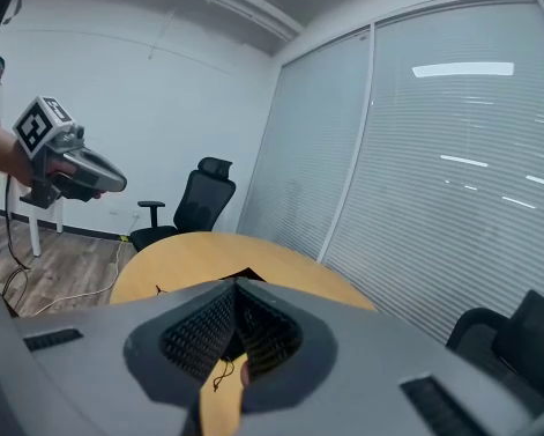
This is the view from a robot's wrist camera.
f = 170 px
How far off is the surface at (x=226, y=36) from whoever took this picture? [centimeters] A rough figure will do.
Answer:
124 centimeters.
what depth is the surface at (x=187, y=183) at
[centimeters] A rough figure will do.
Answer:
The depth is 142 centimeters.
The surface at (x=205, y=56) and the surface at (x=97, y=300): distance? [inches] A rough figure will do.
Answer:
Somewhere around 91 inches.
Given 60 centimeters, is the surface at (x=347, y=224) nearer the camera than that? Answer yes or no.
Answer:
No.
